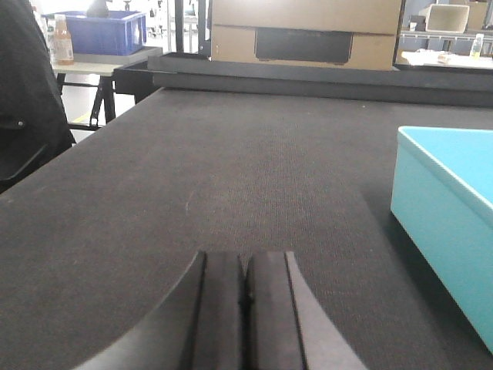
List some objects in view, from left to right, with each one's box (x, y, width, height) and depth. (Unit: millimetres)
- orange bottle: [54, 14, 20, 51]; 1463 mm
- blue plastic bin: [59, 11, 87, 45]; 1540 mm
- brown cardboard box: [212, 25, 184, 45]; 972 mm
- blue plastic bin: [391, 126, 102, 227]; 325 mm

